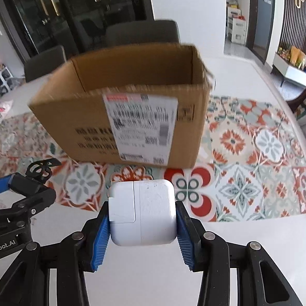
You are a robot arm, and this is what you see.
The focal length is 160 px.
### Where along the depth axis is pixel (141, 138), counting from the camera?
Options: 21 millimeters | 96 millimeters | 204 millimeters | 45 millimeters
204 millimeters

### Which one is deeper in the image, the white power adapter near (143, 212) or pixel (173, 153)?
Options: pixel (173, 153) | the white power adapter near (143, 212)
pixel (173, 153)

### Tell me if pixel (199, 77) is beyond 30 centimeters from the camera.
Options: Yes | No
No

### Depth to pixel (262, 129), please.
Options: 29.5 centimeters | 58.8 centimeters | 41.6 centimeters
29.5 centimeters

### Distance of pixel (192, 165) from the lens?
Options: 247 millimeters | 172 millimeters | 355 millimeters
247 millimeters

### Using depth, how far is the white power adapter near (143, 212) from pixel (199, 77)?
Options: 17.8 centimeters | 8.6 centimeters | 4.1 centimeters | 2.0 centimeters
17.8 centimeters

